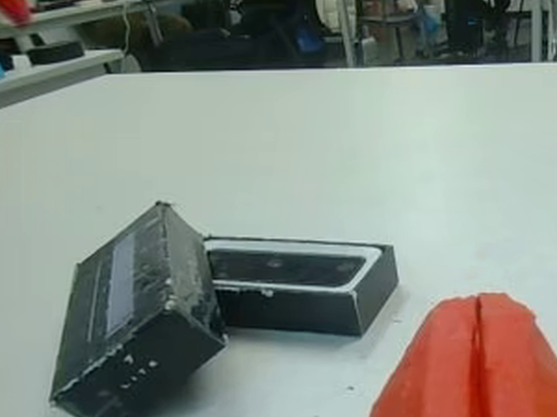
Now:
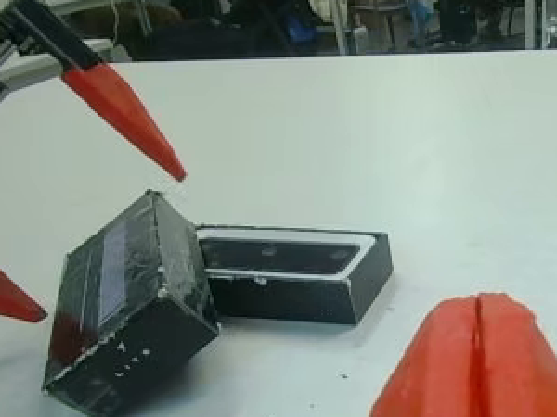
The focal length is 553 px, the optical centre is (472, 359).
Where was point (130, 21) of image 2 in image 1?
[141, 31]
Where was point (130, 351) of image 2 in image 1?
[137, 362]
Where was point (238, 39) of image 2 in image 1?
[247, 50]
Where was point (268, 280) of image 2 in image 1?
[274, 292]
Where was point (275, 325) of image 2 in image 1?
[281, 336]
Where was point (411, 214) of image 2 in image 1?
[415, 225]
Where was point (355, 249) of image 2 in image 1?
[361, 261]
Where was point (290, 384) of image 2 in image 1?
[295, 395]
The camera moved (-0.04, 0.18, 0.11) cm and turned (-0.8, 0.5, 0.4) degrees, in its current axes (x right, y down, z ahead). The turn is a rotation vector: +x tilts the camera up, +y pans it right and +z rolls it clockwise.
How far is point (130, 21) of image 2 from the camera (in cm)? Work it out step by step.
Same point in image 1: (141, 31)
Lens distortion: small
Without the rotation = (141, 31) rotated by (0.8, -0.5, -0.4) degrees = (129, 21)
Shift in x = 129 − 130 = -1 px, too small to triangulate
Depth by eye ≈ 259.7 cm
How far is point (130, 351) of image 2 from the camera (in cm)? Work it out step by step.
Same point in image 1: (137, 362)
Lens distortion: small
Without the rotation = (137, 362) rotated by (0.8, -0.5, -0.4) degrees = (130, 357)
Shift in y = 357 − 351 = 6 px, too small to triangulate
Depth by eye ≈ 19.2 cm
